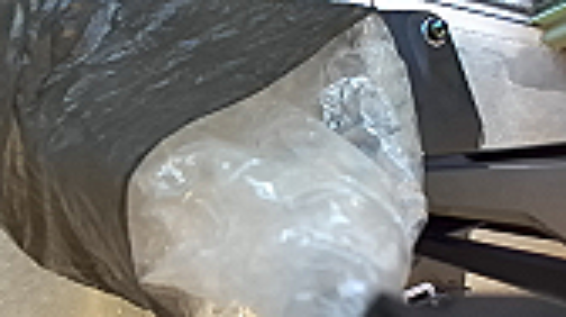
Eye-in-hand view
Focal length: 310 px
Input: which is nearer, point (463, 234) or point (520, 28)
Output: Point (463, 234)
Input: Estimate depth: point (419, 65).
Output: 21.7 inches
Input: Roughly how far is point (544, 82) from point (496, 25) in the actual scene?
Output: 11.7 inches
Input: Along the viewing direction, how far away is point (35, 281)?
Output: 23.5 inches
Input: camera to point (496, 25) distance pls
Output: 42.8 inches
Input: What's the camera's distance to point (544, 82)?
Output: 45.2 inches
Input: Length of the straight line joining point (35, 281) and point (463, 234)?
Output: 29.4 inches
